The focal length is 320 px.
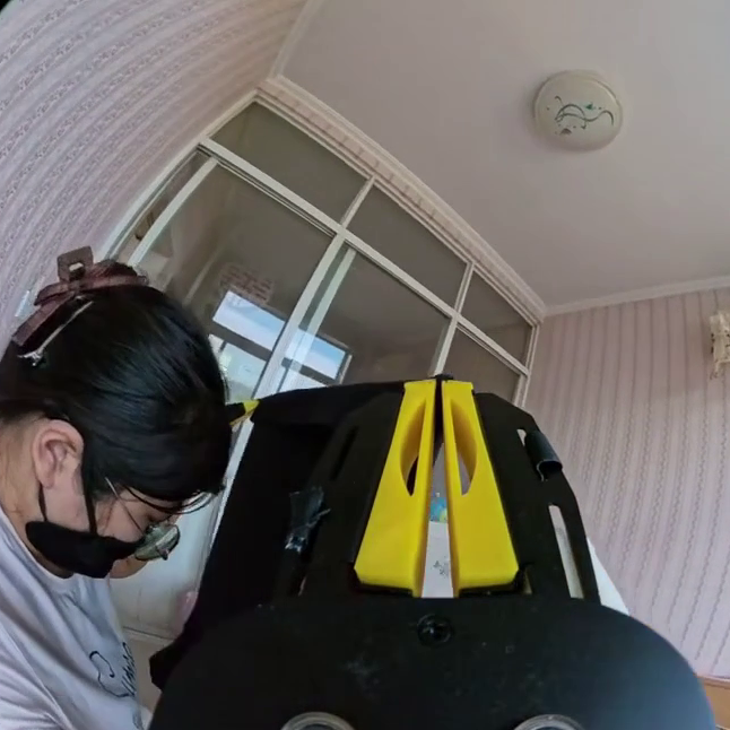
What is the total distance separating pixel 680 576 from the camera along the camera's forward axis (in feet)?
3.350

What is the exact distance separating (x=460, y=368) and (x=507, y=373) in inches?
24.54

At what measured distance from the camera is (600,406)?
6.742ft

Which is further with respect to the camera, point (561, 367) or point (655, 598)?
point (561, 367)

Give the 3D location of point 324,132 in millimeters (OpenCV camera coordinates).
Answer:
(-347, -1596, 1896)

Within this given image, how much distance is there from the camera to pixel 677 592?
98.8 centimetres

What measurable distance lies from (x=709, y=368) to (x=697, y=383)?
14.4 cm

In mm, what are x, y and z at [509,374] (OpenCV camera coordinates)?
(1392, 86, 2862)

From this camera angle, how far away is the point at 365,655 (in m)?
0.039

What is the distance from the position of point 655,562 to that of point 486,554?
8.122 feet

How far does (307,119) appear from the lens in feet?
5.980

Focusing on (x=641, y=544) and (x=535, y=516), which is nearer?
(x=535, y=516)

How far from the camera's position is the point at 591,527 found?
1.692 m

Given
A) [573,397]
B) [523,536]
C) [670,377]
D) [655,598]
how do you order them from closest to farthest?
[523,536] < [655,598] < [670,377] < [573,397]

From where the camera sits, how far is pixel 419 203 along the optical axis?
2241 millimetres

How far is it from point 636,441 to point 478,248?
2.002m

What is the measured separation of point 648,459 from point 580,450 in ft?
1.870

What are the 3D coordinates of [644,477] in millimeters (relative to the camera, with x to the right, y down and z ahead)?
(1902, 777, 1533)

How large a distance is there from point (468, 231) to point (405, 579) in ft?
8.941

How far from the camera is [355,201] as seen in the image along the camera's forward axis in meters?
2.125

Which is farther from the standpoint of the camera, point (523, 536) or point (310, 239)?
point (310, 239)

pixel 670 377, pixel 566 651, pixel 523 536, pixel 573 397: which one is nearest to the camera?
pixel 566 651

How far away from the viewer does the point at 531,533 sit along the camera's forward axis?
57 mm
